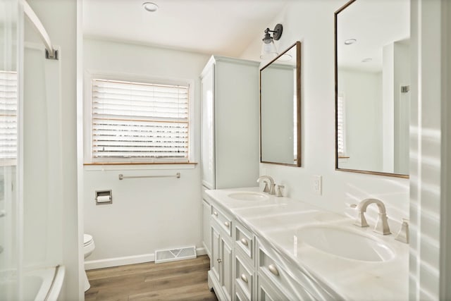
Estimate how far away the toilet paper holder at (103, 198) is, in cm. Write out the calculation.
Edge pixels: (95, 197), (112, 197)
Physical span ≈ 18.3 cm
Span in the image = 112 - 95 = 17 px
Focal length ≈ 230 px
Depth = focal length * physical span / span in the image = 230 * 18.3 / 17 = 247.6 cm
